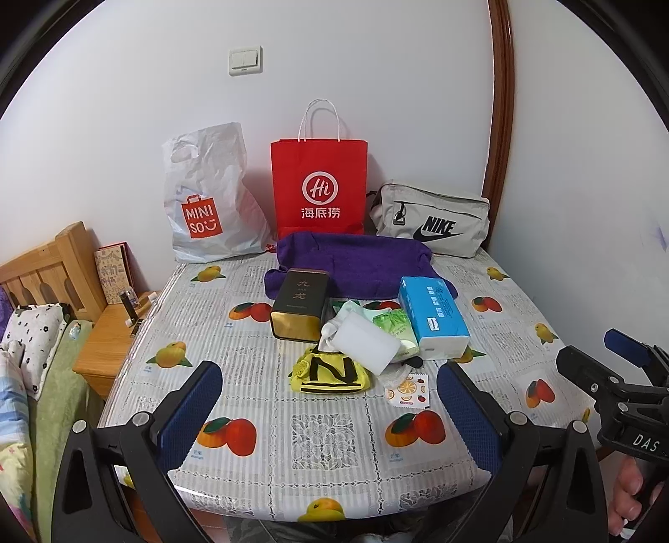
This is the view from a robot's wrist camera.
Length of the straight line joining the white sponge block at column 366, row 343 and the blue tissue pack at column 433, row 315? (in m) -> 0.133 meters
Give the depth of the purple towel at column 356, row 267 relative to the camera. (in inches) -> 23.1 inches
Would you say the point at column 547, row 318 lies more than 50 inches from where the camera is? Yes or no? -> no
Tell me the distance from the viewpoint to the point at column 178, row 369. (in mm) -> 344 millimeters
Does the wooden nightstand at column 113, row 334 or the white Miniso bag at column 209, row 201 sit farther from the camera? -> the wooden nightstand
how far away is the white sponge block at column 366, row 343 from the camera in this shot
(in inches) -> 12.7 inches
